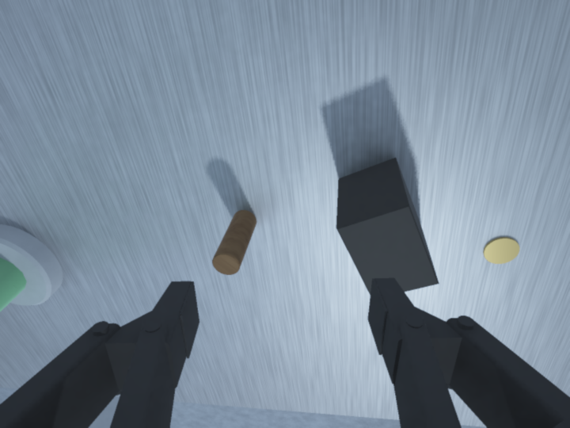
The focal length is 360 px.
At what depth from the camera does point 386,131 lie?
240 mm

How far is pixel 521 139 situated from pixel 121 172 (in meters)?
0.288

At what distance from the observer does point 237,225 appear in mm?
271

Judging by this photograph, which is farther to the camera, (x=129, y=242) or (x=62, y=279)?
(x=62, y=279)

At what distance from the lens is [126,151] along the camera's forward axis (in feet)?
0.909

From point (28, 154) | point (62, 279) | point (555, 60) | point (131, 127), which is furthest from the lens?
point (62, 279)

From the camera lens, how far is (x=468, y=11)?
0.198 m

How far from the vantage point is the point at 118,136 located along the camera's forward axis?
271 millimetres

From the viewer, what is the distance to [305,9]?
20.9cm

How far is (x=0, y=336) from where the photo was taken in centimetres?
44.4

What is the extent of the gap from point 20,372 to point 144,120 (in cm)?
44.0

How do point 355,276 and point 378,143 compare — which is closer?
point 378,143

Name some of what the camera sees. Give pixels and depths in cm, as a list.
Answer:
- cylinder [234, 243]: 25.3 cm
- block [383, 227]: 20.4 cm
- coin [501, 250]: 27.4 cm

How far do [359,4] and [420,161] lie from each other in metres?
0.106

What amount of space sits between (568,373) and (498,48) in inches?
12.26

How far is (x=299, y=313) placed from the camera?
0.345 meters

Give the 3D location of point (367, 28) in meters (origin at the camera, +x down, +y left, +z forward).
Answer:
(-0.108, -0.048, 0.209)

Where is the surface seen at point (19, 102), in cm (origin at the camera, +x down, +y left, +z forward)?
(-8.3, 19.8, 26.8)
